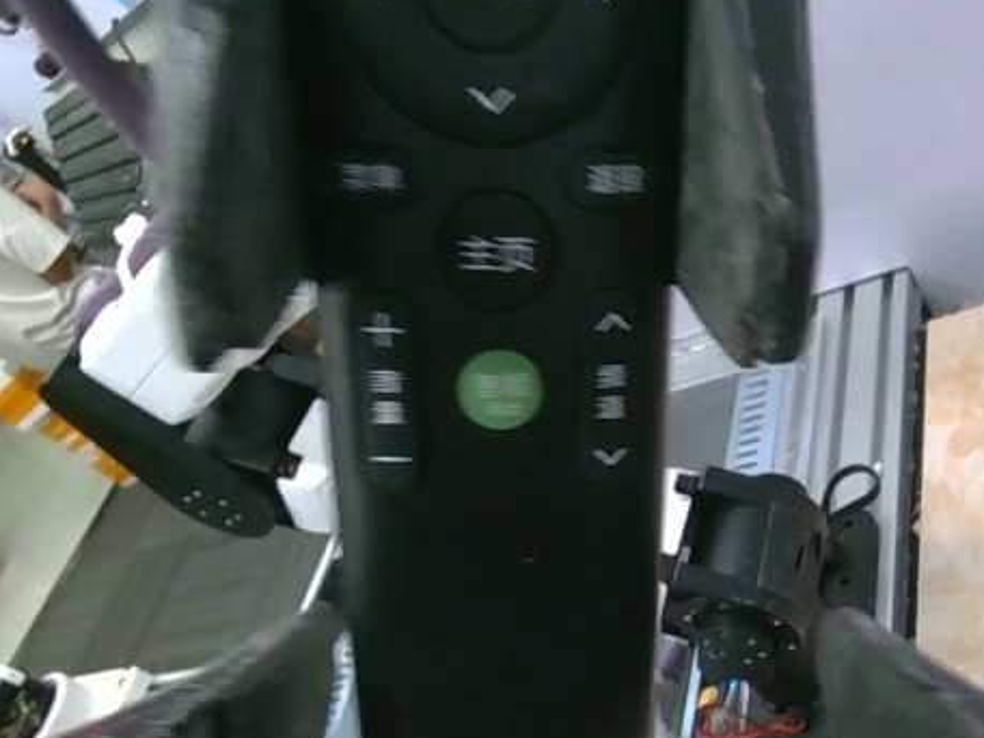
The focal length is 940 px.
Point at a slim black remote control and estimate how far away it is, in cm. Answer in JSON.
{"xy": [497, 83], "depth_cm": 9.8}
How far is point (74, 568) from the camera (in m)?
3.52
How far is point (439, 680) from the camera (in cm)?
11.7
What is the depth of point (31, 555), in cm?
391.5
